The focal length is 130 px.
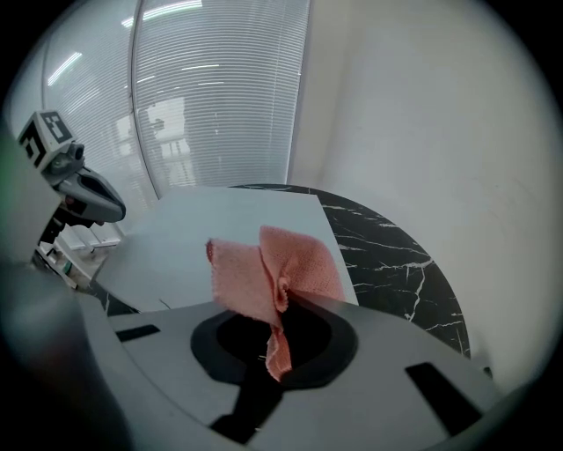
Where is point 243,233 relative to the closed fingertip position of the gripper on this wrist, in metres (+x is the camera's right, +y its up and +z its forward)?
(-0.043, 0.040, 0.064)

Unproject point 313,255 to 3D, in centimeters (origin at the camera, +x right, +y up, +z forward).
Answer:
(3.0, -3.0, 12.2)

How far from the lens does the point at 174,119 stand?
569mm

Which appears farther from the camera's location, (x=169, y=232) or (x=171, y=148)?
(x=171, y=148)

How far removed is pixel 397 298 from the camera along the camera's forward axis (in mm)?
166

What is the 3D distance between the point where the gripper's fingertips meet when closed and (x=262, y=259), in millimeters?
26

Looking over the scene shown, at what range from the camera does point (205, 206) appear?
8.17 inches

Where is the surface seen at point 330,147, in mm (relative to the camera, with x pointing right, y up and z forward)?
(380, 594, 916)

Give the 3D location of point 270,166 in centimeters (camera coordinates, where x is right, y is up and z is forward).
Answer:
(-8.5, 45.2, 98.4)

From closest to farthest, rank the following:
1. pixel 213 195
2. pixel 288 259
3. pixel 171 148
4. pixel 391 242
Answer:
1. pixel 288 259
2. pixel 213 195
3. pixel 391 242
4. pixel 171 148

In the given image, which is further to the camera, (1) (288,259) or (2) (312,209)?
(2) (312,209)

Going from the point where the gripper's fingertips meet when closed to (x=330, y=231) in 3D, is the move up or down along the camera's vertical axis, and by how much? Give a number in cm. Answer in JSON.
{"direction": "up", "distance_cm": 4.2}

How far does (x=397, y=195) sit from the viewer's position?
49.7cm

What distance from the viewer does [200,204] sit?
0.689 feet

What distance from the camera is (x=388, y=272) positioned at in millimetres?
205

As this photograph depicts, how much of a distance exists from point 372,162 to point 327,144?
18.25 inches

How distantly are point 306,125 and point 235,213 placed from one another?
96.5 centimetres

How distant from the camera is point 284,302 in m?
0.092

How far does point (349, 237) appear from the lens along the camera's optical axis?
268 mm

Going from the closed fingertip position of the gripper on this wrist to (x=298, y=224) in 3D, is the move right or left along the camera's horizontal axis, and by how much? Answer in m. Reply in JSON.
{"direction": "right", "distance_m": 0.032}

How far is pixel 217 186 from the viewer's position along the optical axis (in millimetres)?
965

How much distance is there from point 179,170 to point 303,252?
1.098 metres

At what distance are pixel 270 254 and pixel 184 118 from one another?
1.033 metres

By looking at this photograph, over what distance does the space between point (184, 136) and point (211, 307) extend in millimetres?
1047

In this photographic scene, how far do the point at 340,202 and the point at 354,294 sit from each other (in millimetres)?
307

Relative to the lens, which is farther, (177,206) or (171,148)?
(171,148)

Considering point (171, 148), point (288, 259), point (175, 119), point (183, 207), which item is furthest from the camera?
point (171, 148)
